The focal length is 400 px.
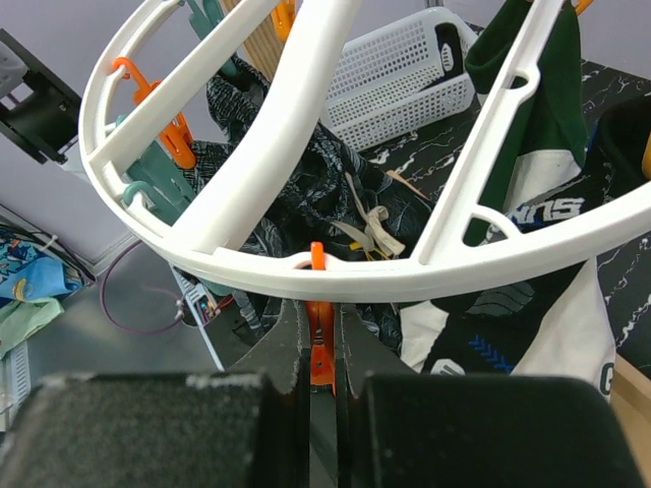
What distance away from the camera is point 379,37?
842 millimetres

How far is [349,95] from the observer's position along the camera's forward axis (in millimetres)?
908

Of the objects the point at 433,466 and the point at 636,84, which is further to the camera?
the point at 636,84

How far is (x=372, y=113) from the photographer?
2.354ft

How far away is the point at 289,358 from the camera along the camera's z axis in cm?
8.6

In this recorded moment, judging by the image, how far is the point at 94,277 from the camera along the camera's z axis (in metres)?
0.85

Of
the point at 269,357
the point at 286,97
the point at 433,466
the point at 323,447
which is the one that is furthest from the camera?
the point at 323,447

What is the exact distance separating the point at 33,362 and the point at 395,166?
0.81 metres

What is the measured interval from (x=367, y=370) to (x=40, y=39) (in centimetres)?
84.6

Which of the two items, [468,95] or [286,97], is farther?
[468,95]

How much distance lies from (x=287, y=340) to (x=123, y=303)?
804mm

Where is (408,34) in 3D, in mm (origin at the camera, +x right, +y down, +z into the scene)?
(169, -459, 846)

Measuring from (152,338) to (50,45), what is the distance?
53.2 centimetres

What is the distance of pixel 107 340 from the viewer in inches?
29.51

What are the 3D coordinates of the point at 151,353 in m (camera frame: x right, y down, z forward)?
(-0.315, 0.185, 0.699)

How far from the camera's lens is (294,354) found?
8.9 centimetres

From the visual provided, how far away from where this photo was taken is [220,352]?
0.65 meters

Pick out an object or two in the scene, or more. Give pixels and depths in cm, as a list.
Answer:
- white basket (407,71): 89.2 cm
